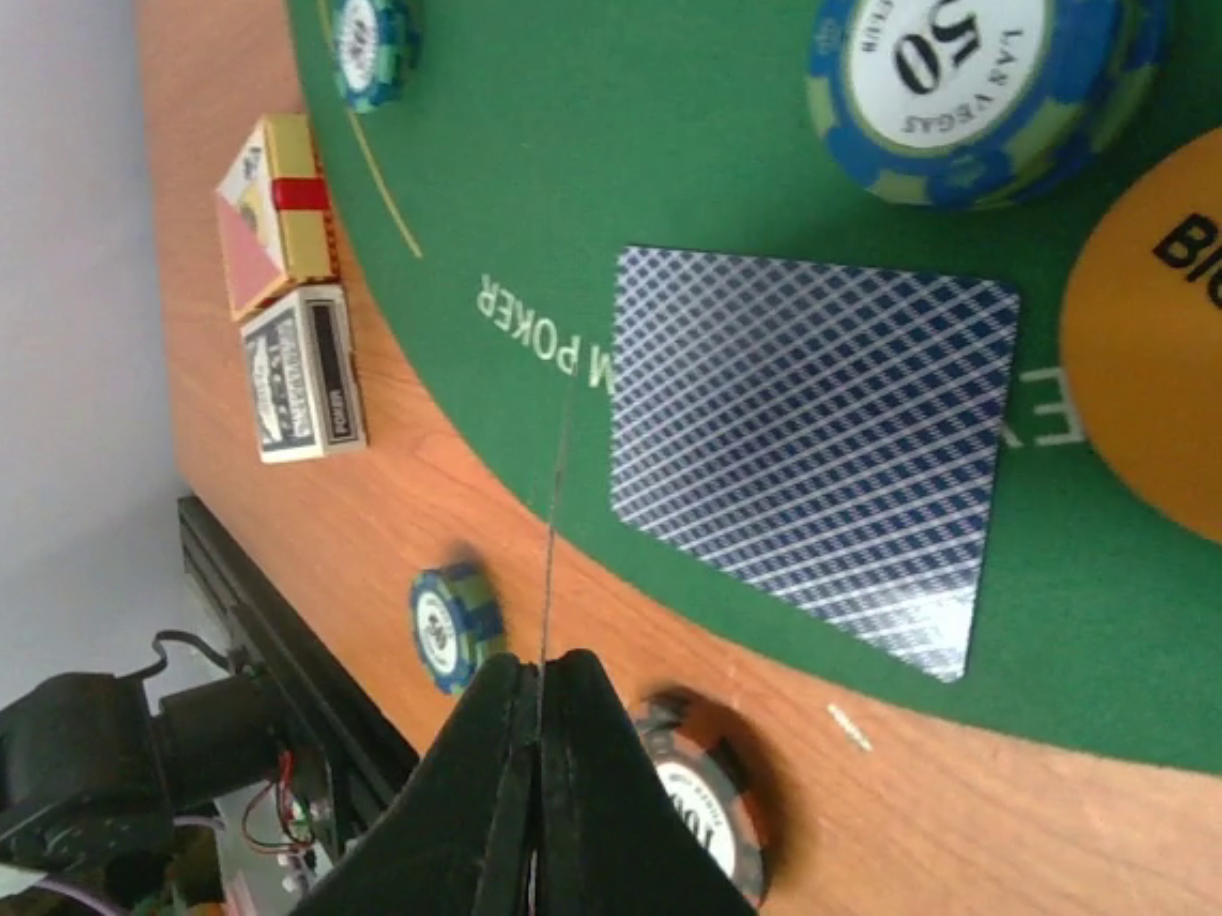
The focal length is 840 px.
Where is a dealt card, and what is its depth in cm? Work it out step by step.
Pixel: (805, 446)
Edge pixels: (780, 599), (821, 263)
Apparent span = sqrt((821 - 780)^2 + (599 - 263)^2) = 338 px
Actual span: about 6.2 cm
Distance from the camera = focal length * actual span / apparent span = 840 * 6.2 / 338 = 15.4 cm
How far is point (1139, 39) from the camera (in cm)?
9.1
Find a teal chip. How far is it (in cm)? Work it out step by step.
Pixel: (987, 37)
Edge pixels: (812, 49), (1161, 49)
Apparent span = 1161 - 812 = 349 px
Actual span: about 4.2 cm
Distance from the camera = focal length * actual span / apparent span = 840 * 4.2 / 349 = 10.1 cm
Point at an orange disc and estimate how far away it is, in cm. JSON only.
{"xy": [1150, 360], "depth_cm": 9.8}
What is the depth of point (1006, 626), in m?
0.121
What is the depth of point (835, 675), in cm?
14.9
